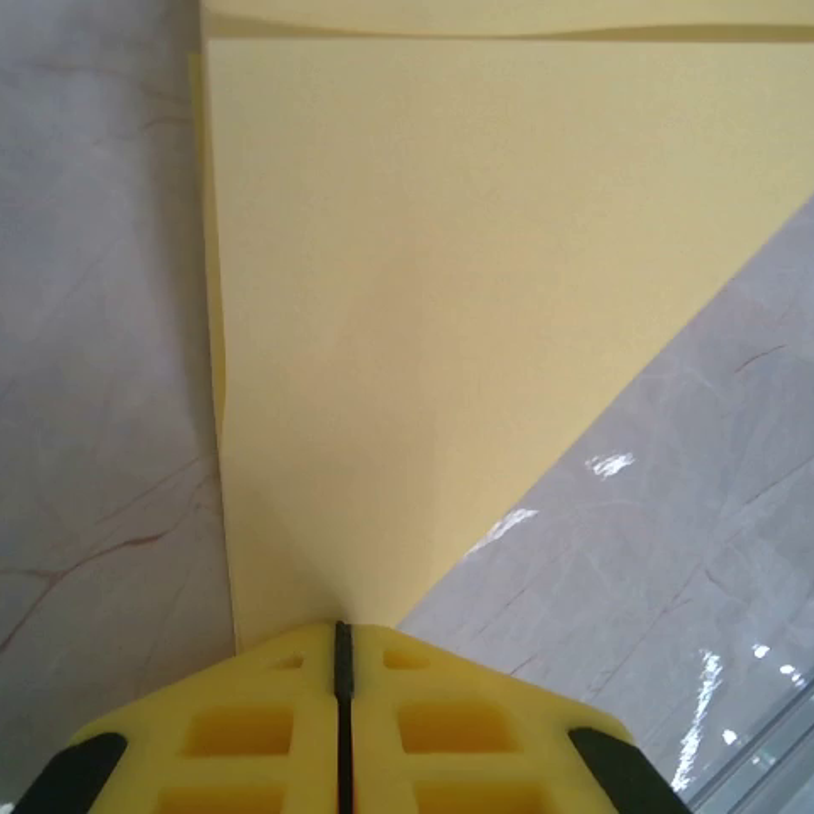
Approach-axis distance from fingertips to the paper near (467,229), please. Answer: 15mm.
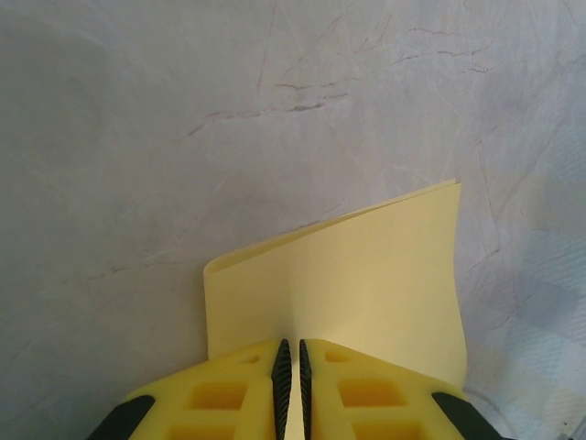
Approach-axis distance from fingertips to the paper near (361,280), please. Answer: 19mm.
